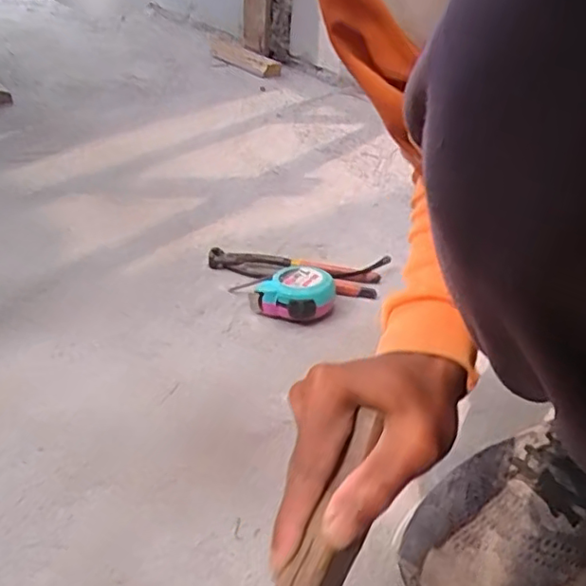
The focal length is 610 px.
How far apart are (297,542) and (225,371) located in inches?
13.69

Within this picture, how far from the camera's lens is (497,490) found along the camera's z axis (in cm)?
42.6

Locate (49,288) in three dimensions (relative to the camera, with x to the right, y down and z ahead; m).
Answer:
(-0.295, -0.005, 0.745)

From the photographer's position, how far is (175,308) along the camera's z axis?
0.703 metres

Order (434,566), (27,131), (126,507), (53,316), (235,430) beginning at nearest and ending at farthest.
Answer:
(434,566)
(126,507)
(235,430)
(53,316)
(27,131)

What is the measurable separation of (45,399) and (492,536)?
401mm

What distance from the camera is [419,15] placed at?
314 mm

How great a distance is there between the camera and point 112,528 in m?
0.462

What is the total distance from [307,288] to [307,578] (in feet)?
1.388

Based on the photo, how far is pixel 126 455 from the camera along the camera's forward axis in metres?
0.520

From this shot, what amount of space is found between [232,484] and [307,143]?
817 mm

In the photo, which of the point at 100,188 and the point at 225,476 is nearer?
the point at 225,476

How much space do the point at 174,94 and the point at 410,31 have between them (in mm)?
1312

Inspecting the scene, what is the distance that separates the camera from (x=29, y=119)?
121.5 centimetres

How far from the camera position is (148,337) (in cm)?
65.8

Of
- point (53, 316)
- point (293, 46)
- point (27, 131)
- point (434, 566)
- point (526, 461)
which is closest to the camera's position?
point (434, 566)

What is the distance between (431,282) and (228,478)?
0.812ft

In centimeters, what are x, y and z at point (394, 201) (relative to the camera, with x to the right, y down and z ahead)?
(16.2, -14.5, 97.5)

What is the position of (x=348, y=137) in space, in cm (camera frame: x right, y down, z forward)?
(11.2, -31.4, 123.6)

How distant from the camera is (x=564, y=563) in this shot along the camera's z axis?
0.395m

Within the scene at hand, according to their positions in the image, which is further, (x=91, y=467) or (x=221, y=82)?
(x=221, y=82)

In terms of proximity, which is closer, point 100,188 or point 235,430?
point 235,430

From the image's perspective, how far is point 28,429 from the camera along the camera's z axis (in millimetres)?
535
